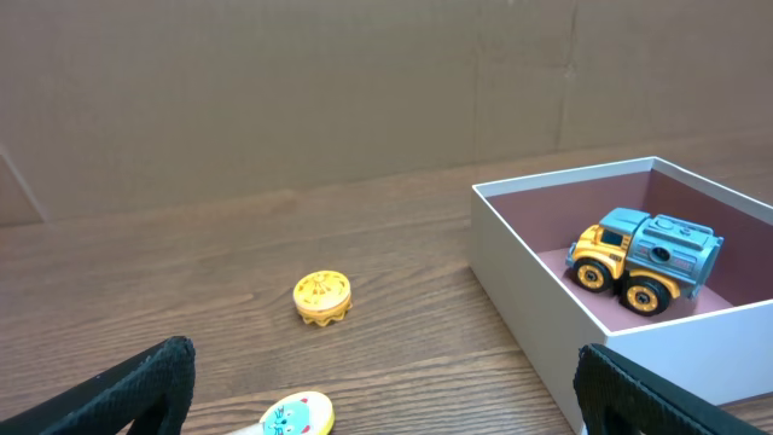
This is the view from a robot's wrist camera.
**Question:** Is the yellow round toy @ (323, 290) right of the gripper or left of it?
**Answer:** left

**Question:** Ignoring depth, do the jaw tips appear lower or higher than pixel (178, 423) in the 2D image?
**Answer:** higher

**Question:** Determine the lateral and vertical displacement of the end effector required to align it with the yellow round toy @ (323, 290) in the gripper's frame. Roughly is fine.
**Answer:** left: 6 centimetres; down: 14 centimetres

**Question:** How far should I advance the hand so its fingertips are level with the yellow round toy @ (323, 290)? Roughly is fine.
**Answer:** 21 centimetres

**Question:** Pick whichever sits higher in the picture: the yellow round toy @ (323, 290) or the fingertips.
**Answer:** the yellow round toy @ (323, 290)

